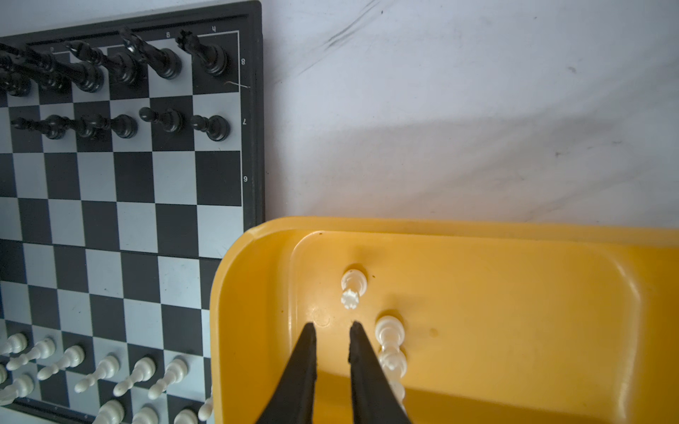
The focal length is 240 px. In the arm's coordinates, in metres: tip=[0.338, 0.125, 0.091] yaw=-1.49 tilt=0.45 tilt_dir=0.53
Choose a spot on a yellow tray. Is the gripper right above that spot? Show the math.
Yellow tray: at (538, 312)
Going straight down, the gripper lands at: (348, 274)
Error right in the image: about 0.118 m
Error up in the image: about -0.019 m
Image right, in the arm's axes = (cos(yaw), sin(yaw)) = (cos(-1.49), sin(-1.49)) = (0.081, -0.997)
Image up, in the arm's axes = (-sin(yaw), cos(yaw)) = (0.997, 0.081)
Move = error right * image right + error up * image up = 0.118 * (0.081, -0.997) + (-0.019) * (0.997, 0.081) = (-0.009, -0.119) m
New position = tip + move = (0.338, 0.125) + (-0.009, -0.119) = (0.329, 0.006) m
Distance to move = sqrt((-0.009)^2 + (-0.119)^2) = 0.119 m
Lined up (within 0.02 m)? 0.119 >= 0.02, so no
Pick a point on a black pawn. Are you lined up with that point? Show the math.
Black pawn: at (170, 119)
Going straight down, the gripper lands at: (348, 274)
Error right in the image: about -0.117 m
Error up in the image: about 0.097 m
Image right, in the arm's axes = (cos(yaw), sin(yaw)) = (cos(-1.49), sin(-1.49)) = (0.081, -0.997)
Image up, in the arm's axes = (-sin(yaw), cos(yaw)) = (0.997, 0.081)
Move = error right * image right + error up * image up = -0.117 * (0.081, -0.997) + 0.097 * (0.997, 0.081) = (0.087, 0.125) m
New position = tip + move = (0.338, 0.125) + (0.087, 0.125) = (0.425, 0.250) m
Distance to move = sqrt(0.087^2 + 0.125^2) = 0.152 m
Lined up (within 0.02 m)? 0.152 >= 0.02, so no
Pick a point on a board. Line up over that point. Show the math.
Board: at (123, 215)
Going straight down, the gripper lands at: (348, 274)
Error right in the image: about -0.173 m
Error up in the image: about 0.034 m
Image right, in the arm's axes = (cos(yaw), sin(yaw)) = (cos(-1.49), sin(-1.49)) = (0.081, -0.997)
Image up, in the arm's axes = (-sin(yaw), cos(yaw)) = (0.997, 0.081)
Move = error right * image right + error up * image up = -0.173 * (0.081, -0.997) + 0.034 * (0.997, 0.081) = (0.020, 0.175) m
New position = tip + move = (0.338, 0.125) + (0.020, 0.175) = (0.358, 0.300) m
Distance to move = sqrt(0.020^2 + 0.175^2) = 0.176 m
Lined up to begin with (within 0.02 m)? 0.176 >= 0.02, so no
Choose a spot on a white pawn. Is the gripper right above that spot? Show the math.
White pawn: at (109, 365)
Going straight down, the gripper lands at: (348, 274)
Error right in the image: about -0.193 m
Error up in the image: about -0.081 m
Image right, in the arm's axes = (cos(yaw), sin(yaw)) = (cos(-1.49), sin(-1.49)) = (0.081, -0.997)
Image up, in the arm's axes = (-sin(yaw), cos(yaw)) = (0.997, 0.081)
Move = error right * image right + error up * image up = -0.193 * (0.081, -0.997) + (-0.081) * (0.997, 0.081) = (-0.096, 0.186) m
New position = tip + move = (0.338, 0.125) + (-0.096, 0.186) = (0.242, 0.311) m
Distance to move = sqrt((-0.096)^2 + 0.186^2) = 0.209 m
Lined up (within 0.02 m)? 0.209 >= 0.02, so no
